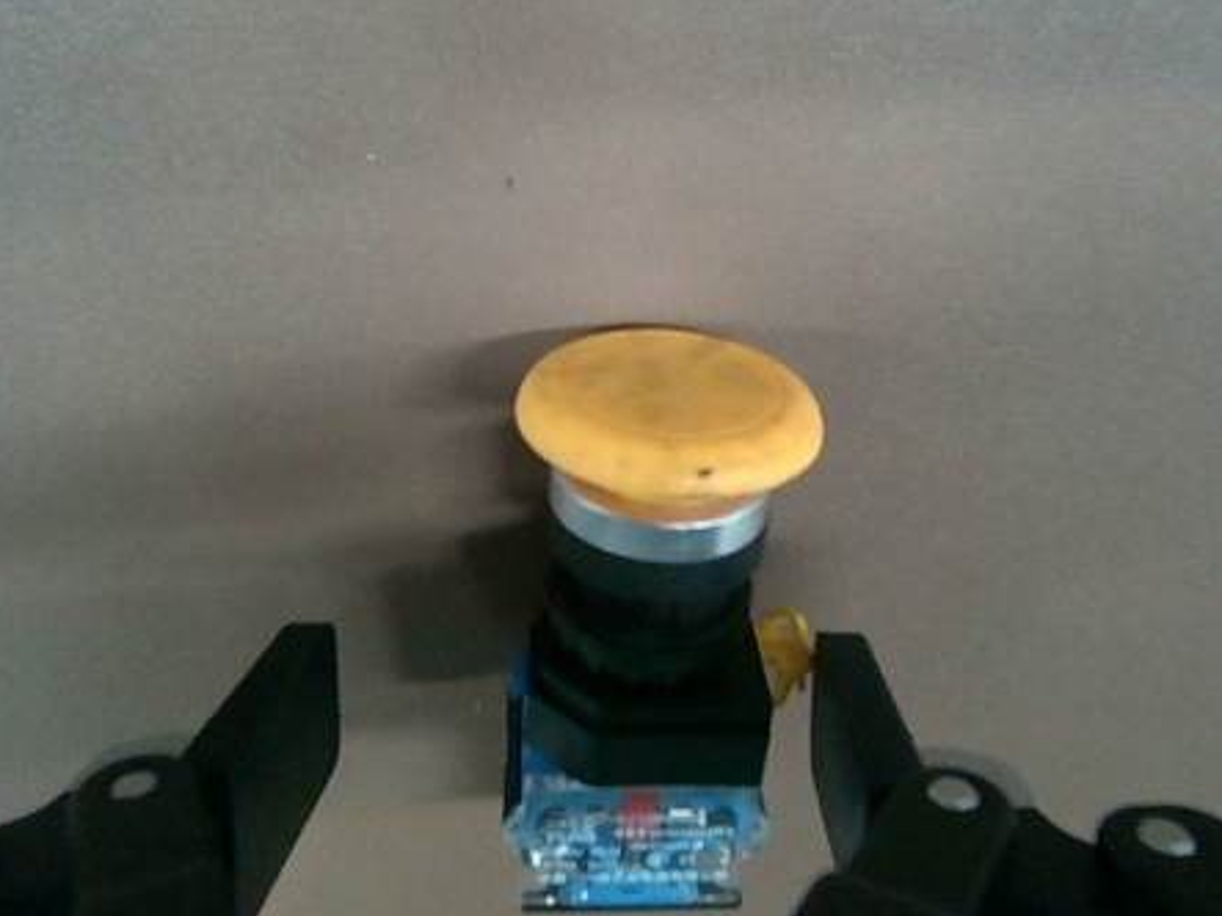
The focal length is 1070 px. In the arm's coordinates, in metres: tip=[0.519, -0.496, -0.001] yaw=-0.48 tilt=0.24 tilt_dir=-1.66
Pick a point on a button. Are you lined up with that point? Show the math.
Button: pixel (668, 420)
Spot straight below the gripper: (573, 714)
Gap right in the picture ≈ 0.013 m
Gap up in the picture ≈ 0.057 m
Picture right, in the arm's axes = (cos(yaw), sin(yaw)) = (cos(-0.48), sin(-0.48)) = (0.887, -0.462)
Picture up, in the arm's axes = (-sin(yaw), cos(yaw)) = (0.462, 0.887)
Move = gap right × picture right + gap up × picture up = 0.013 × (0.887, -0.462) + 0.057 × (0.462, 0.887) = (0.038, 0.045) m
New position = tip + move = (0.519, -0.496) + (0.038, 0.045) = (0.557, -0.451) m
Length of the move = √(0.038² + 0.045²) = 0.059 m
Lined up (within 0.02 m)? 0.059 ≥ 0.02, so no
